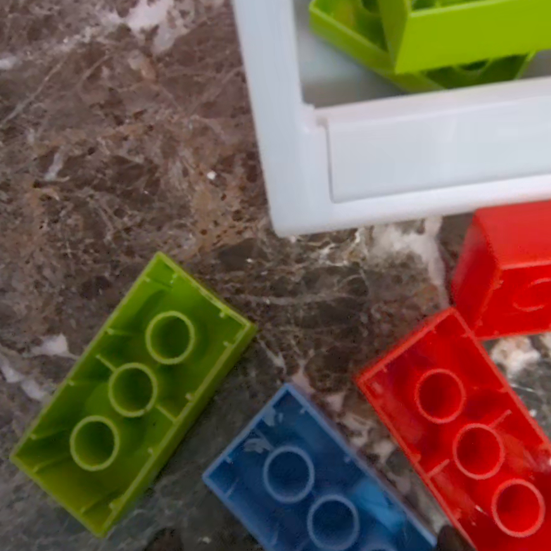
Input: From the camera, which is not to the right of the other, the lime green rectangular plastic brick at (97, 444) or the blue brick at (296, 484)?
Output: the lime green rectangular plastic brick
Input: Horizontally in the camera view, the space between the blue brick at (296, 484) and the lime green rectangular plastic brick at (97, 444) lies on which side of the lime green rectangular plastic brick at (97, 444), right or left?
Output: right
